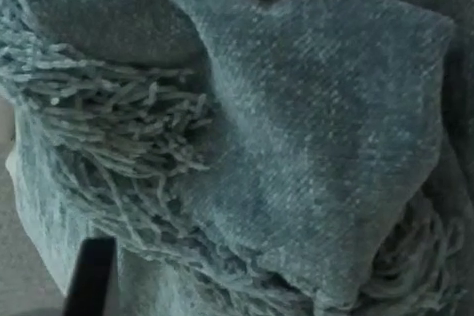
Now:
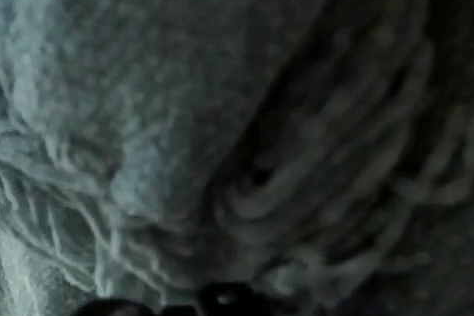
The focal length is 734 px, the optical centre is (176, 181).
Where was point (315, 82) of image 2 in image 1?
[399, 236]
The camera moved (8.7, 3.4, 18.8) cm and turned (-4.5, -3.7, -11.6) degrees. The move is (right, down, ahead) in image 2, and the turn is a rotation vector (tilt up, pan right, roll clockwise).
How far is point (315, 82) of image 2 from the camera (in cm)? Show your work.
In image 1: (399, 236)
Lens distortion: small
Corrected for the turn = (399, 236) rotated by (4.5, 3.7, 11.6) degrees = (440, 228)
Shift in y = 228 - 82 = 146 px
Pixels from centre = 228 - 181 = 47 px
Depth = (focal length × move down - pixels from centre × move ahead) / shift = (734 × 3.4 - 47 × 18.8) / 146 = (2495.6 - 883.6) / 146 = 1612 / 146 = 11.0 cm
